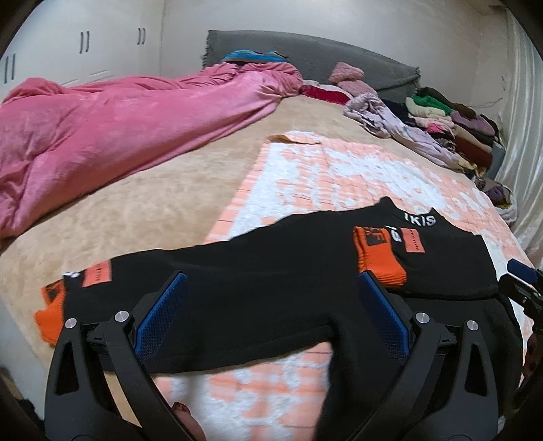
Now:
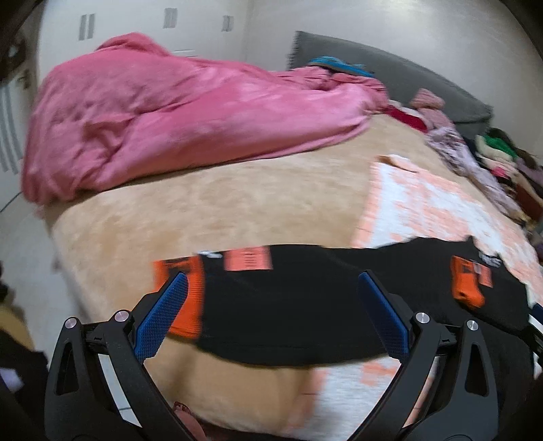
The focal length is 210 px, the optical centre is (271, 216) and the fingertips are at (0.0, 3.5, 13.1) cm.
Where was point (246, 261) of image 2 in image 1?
[96, 275]
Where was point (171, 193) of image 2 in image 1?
[62, 225]
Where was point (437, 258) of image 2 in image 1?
[329, 234]
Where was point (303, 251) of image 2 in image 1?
[140, 258]
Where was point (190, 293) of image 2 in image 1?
[58, 310]
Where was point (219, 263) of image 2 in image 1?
[76, 281]
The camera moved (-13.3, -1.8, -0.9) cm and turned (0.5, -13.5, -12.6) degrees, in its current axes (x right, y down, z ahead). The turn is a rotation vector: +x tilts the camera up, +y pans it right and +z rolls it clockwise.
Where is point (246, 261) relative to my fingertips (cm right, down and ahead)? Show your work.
Match in image 1: (96, 275)
Lens distortion: too large to triangulate
Estimated depth ≈ 21.4 cm
Right of the camera = (x - centre x) × depth / focal length = (246 - 271) × 21.4 / 210 = -2.5 cm
Down from the camera = (y - centre y) × depth / focal length = (261 - 216) × 21.4 / 210 = 4.6 cm
From the fingertips = (right, down, depth) - fingertips = (-2.5, 4.6, 21.4) - (0.0, 3.5, 13.1) = (-2.5, 1.1, 8.3) cm
Between the fingers? no
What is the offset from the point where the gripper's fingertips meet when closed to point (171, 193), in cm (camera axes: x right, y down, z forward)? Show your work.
Match in image 1: (62, 225)
Lens distortion: too large to triangulate
Estimated depth ≈ 30.6 cm
Right of the camera ≈ -15.9 cm
Down from the camera ≈ -3.7 cm
From the fingertips = (right, down, depth) - fingertips = (-15.9, -3.7, 30.6) - (0.0, 3.5, 13.1) = (-15.9, -7.2, 17.5) cm
Between the fingers? no
